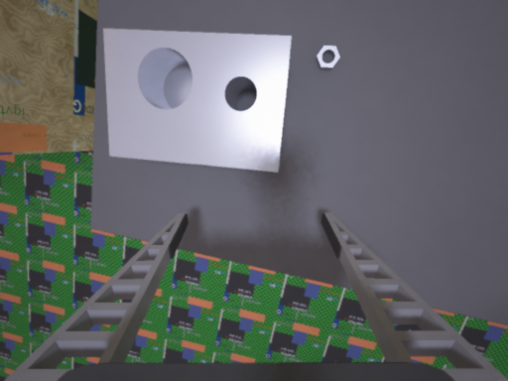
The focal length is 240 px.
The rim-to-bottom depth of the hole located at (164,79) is 0.031 metres.
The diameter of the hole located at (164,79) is 0.034 metres.
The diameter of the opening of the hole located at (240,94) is 0.019 metres.
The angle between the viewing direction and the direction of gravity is 14°.
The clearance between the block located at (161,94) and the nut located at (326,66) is 0.017 metres.
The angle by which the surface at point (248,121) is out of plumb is 90°.
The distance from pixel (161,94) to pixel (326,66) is 0.116 metres.
